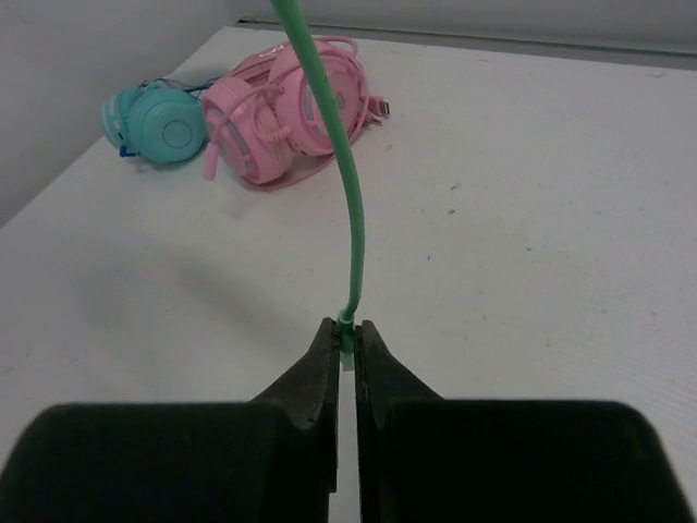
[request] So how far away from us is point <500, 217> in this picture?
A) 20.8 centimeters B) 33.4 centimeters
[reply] B
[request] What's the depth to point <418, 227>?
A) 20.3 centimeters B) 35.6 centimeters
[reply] B
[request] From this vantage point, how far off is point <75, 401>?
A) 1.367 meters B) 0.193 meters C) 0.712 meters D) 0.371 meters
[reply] D
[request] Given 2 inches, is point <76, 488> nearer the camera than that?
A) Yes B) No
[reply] A
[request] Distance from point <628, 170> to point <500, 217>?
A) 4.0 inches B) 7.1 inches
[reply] A
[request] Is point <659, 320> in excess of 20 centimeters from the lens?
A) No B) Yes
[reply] B
